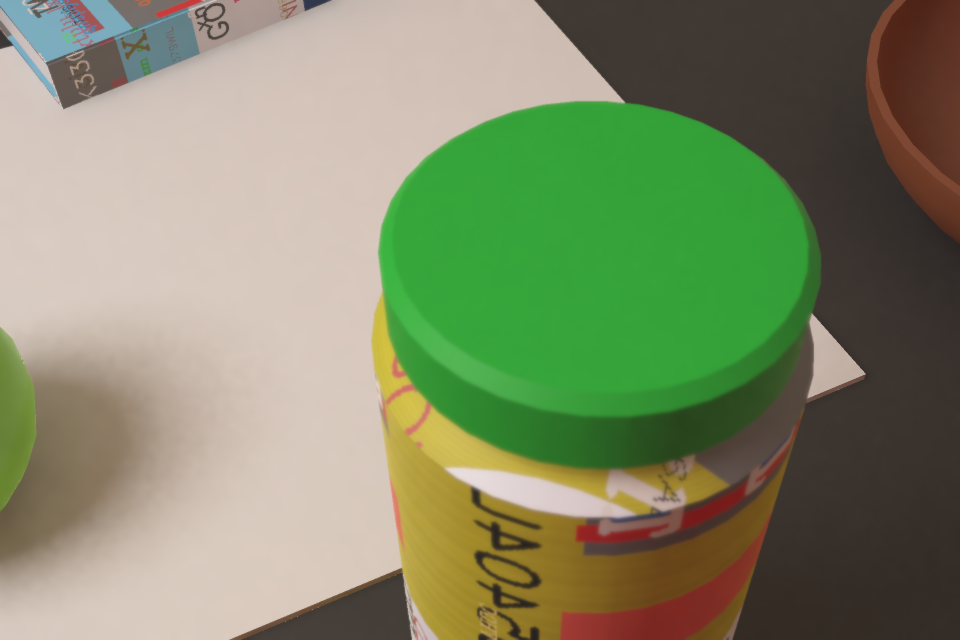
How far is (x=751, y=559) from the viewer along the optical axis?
181 millimetres

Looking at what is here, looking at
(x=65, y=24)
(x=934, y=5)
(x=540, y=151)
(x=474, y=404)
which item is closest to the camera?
(x=474, y=404)

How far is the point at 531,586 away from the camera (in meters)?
0.165

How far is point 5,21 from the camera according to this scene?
445mm

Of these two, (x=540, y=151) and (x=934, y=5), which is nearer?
(x=540, y=151)

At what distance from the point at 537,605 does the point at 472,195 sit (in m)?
0.060

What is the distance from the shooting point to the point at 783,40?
439 mm

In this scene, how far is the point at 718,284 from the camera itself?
14.7 cm

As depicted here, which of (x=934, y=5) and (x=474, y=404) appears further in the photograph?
(x=934, y=5)

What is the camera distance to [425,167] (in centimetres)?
16.3

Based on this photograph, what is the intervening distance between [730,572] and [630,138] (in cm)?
6.6

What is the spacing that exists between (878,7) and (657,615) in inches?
13.79

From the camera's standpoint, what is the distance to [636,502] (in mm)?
148

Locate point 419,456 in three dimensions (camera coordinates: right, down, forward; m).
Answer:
(-0.008, 0.019, 0.158)

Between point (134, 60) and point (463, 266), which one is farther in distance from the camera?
point (134, 60)

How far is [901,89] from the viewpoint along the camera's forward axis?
1.259ft

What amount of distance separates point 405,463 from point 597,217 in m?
0.044

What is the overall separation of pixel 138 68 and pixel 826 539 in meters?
0.289

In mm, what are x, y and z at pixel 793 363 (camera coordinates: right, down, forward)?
(41, 6, 151)

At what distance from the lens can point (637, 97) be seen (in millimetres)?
419

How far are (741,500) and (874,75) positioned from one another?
233mm

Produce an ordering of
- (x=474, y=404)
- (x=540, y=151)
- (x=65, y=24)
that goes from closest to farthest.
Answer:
(x=474, y=404)
(x=540, y=151)
(x=65, y=24)

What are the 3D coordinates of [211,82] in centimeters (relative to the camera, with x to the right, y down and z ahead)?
(-9.8, -8.7, 42.6)
